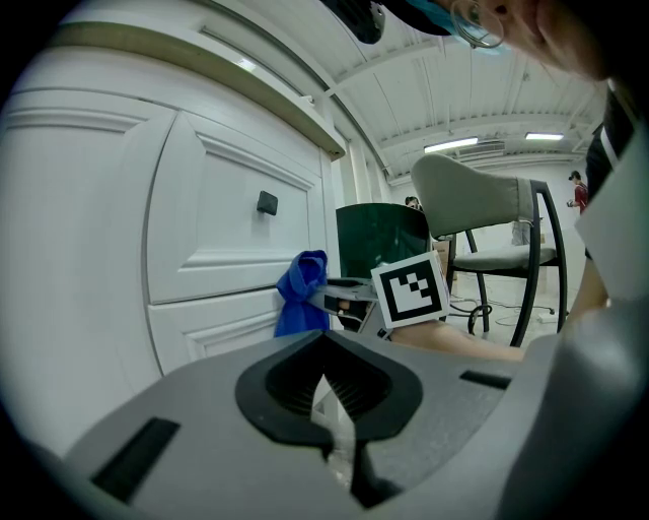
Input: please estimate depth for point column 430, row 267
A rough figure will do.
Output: about 13 centimetres
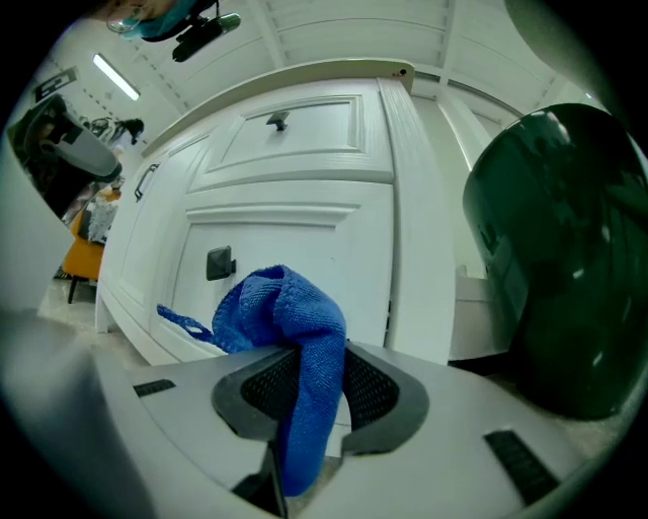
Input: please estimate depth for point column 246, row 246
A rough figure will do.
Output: about 15 centimetres
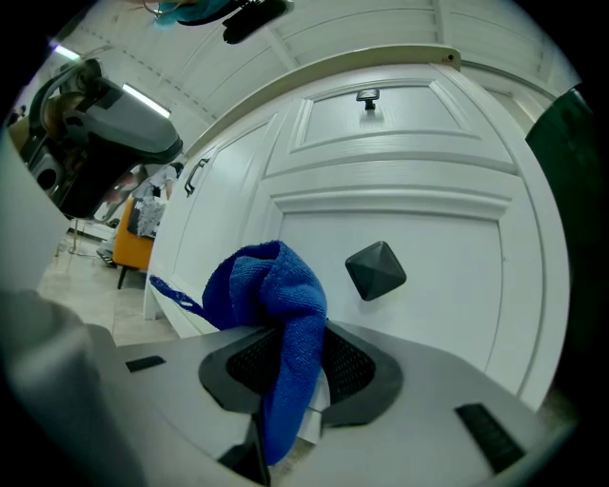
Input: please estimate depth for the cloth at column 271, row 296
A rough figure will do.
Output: about 8 centimetres
